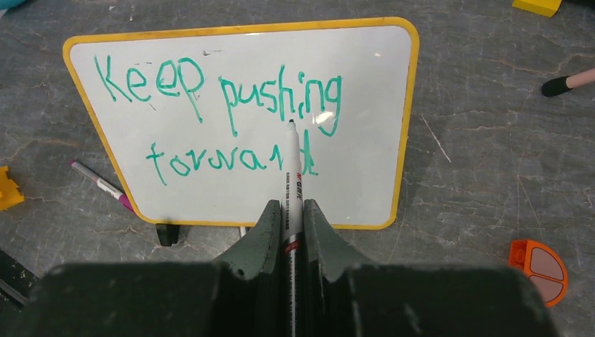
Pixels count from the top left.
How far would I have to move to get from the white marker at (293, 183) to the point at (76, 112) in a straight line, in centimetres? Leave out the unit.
46.1
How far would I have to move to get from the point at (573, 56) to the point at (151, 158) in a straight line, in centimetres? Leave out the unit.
51.7
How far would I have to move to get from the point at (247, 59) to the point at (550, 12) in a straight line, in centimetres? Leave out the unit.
40.8
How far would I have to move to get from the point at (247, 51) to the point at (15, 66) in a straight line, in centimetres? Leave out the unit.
49.0
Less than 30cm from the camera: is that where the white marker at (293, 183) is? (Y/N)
Y
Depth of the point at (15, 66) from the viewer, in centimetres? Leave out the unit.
49.7
